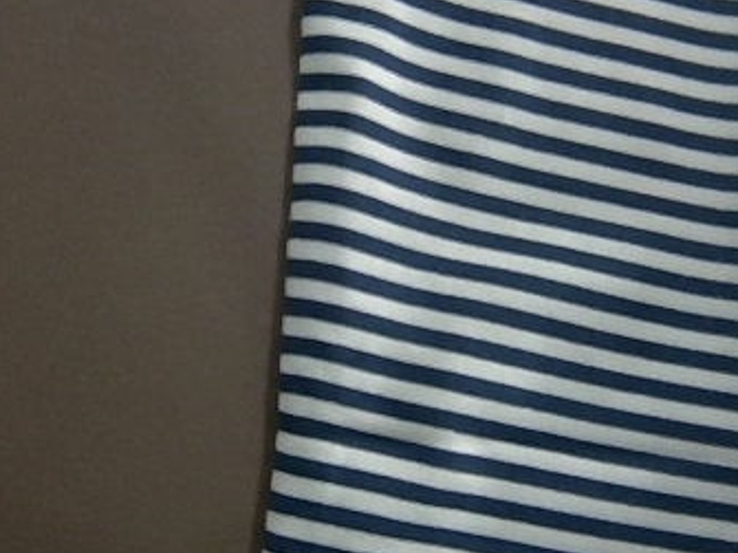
Is the point at x=263, y=351 in excess of 0.3m from the lens?
A. No B. Yes
-> A
Say the depth of the point at x=615, y=84.
A. 0.328m B. 0.186m C. 0.106m D. 0.060m
-> B
Depth estimate for the point at x=679, y=327, please.
A. 0.184m B. 0.099m
-> A
Measure the point at x=263, y=351 to the point at x=615, y=84, straight line.
A. 0.025m B. 0.037m C. 0.054m D. 0.079m
-> D
Tell me the distance from the viewpoint to the point at x=210, y=472.
A. 0.165m B. 0.256m
-> A
